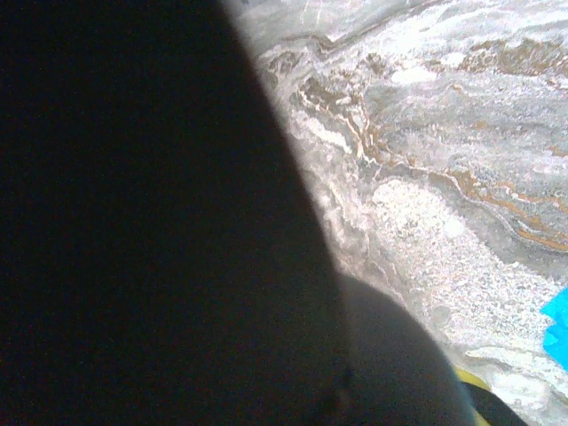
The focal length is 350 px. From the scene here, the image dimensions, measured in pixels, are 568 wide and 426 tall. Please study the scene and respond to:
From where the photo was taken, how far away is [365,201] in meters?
0.268

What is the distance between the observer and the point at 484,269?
7.93 inches

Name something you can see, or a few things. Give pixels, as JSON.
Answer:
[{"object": "brush", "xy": [161, 223]}, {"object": "blue scrap", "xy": [558, 324]}]

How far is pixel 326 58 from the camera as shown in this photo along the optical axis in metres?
0.354

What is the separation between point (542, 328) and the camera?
0.176 metres

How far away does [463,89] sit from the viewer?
0.816 feet

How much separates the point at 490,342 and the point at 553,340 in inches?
1.11

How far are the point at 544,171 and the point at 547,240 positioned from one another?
42 mm

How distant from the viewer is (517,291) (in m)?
0.188

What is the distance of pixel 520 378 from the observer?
17.4 centimetres

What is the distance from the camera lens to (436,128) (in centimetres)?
25.2

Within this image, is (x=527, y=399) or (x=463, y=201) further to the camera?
(x=463, y=201)

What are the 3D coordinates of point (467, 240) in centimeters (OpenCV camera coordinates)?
(11.2, 1.7, 21.3)

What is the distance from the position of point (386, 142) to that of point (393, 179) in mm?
35

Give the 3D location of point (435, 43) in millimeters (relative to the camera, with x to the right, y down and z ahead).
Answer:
(121, -137, 278)

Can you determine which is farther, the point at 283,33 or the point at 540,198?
the point at 283,33

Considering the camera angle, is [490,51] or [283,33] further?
[283,33]

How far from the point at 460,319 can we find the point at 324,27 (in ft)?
1.056
